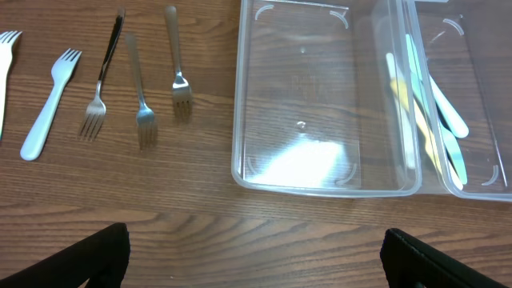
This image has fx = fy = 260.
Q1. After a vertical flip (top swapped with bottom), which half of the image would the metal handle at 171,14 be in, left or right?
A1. left

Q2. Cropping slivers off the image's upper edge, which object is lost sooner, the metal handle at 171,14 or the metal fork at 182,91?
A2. the metal handle

